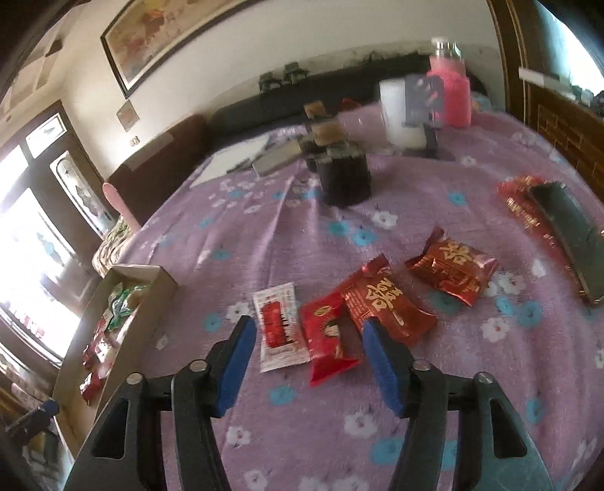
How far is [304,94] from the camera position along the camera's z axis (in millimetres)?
1139

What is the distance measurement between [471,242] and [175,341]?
1.000 ft

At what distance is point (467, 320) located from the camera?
0.133 m

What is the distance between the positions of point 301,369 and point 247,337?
0.240 feet

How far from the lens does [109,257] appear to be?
62.31 inches

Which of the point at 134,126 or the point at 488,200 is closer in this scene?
the point at 488,200

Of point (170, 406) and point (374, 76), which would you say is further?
point (374, 76)

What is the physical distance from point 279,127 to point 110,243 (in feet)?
6.690

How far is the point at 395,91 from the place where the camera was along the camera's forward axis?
25.0 centimetres

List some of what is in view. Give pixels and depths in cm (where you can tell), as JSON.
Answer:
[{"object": "white-and-red sachet", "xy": [278, 329], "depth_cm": 17.0}, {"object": "white cup", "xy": [396, 113], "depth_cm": 26.9}, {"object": "pink bottle", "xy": [451, 91], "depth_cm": 26.4}, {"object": "dark flat case", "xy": [566, 223]}, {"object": "red packet", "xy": [328, 340], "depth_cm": 14.5}]

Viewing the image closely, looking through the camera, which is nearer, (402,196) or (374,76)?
(402,196)

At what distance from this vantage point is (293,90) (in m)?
1.146

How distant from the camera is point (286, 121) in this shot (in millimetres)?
1248

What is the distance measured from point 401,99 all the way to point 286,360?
34.4cm

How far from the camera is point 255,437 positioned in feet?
0.413

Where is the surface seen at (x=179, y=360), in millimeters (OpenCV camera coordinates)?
(-126, 99, 188)

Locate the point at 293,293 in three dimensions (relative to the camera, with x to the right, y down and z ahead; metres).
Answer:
(-0.012, 0.028, 0.193)

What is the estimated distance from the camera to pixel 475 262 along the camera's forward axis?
0.140 meters
